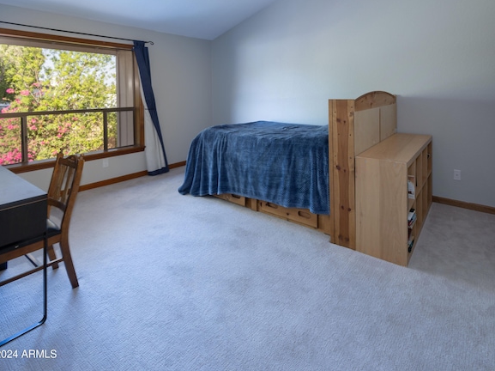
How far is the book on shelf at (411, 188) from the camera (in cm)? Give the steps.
Endpoints: (411, 175), (411, 199)
Actual size ≈ 17.1 cm
Size in the image = 199 - 175 = 24 px
Focal length ≈ 330 px
Distance = focal length × actual size / size in the image = 330 × 17.1 / 24 = 235.1 cm
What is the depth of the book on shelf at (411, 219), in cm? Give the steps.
Endpoints: (411, 208), (411, 228)
Actual size ≈ 14.0 cm
Size in the image = 228 - 208 = 20 px
Distance = focal length × actual size / size in the image = 330 × 14.0 / 20 = 231.0 cm
